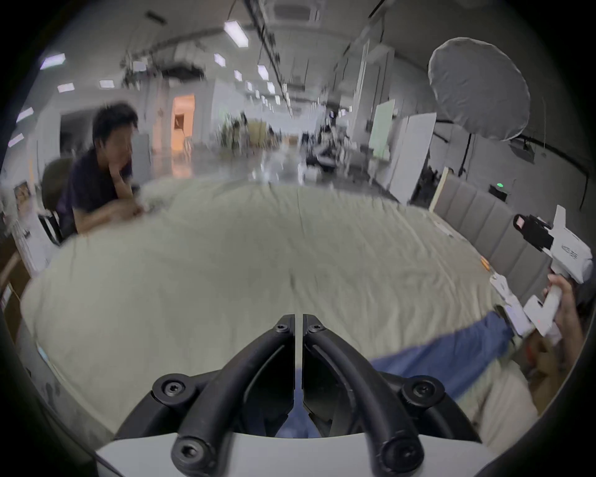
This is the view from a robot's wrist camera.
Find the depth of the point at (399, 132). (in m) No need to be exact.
2.9
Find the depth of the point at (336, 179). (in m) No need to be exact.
3.6
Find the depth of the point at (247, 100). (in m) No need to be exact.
5.1
